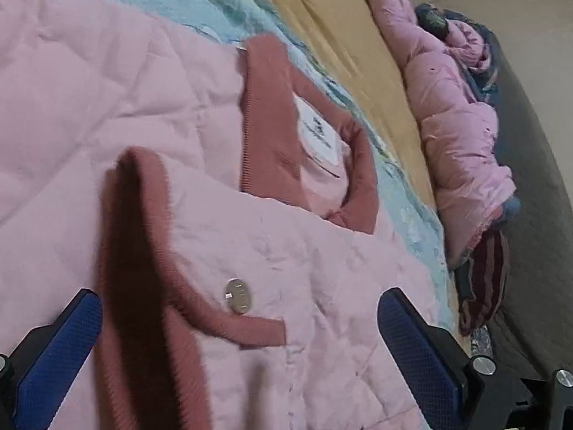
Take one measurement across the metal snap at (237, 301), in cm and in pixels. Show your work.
True size ≈ 1.5 cm
Endpoints: (237, 279), (237, 314)
Size in pixels = 314 − 279 = 35 px
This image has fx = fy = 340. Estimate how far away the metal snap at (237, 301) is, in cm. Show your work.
Depth = focal length × true size / size in pixels = 340 × 1.5 / 35 = 14.6 cm
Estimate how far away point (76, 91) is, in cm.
14.4
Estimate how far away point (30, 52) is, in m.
0.128
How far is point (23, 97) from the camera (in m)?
0.122
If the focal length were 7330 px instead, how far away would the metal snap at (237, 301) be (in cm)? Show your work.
Depth = focal length × true size / size in pixels = 7330 × 1.5 / 35 = 314.1 cm
